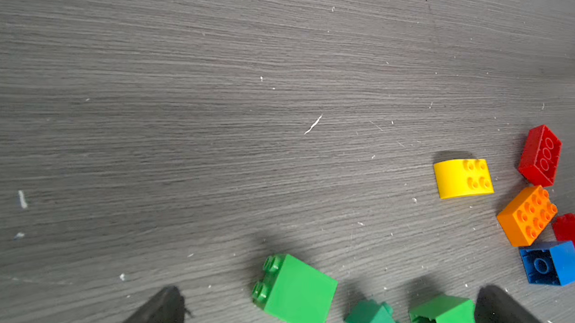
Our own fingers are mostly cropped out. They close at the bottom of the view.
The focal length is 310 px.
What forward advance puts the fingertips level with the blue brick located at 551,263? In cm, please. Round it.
~14 centimetres
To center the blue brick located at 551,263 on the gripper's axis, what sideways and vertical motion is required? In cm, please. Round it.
right 22 centimetres / down 15 centimetres
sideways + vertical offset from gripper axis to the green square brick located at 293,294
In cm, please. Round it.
left 2 centimetres / down 7 centimetres
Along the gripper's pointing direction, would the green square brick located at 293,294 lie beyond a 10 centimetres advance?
no
